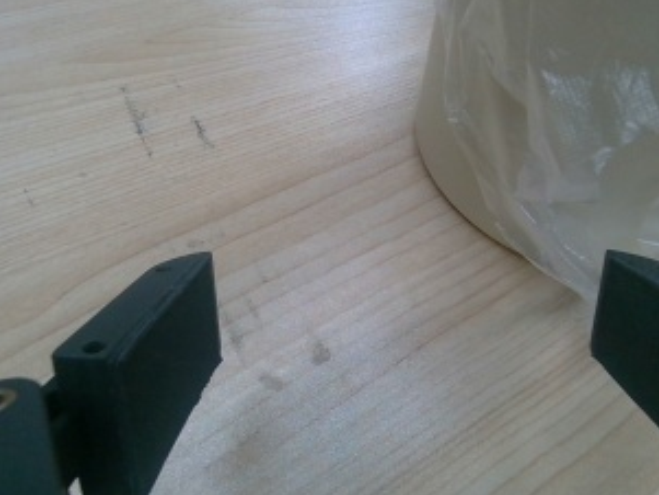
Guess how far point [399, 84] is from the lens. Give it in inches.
8.4 in.
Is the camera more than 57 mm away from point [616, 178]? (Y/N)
Y.
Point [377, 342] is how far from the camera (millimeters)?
150 mm.
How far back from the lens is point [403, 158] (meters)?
0.190 m.
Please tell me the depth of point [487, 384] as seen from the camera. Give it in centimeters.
14.4 cm.
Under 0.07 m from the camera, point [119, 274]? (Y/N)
N.
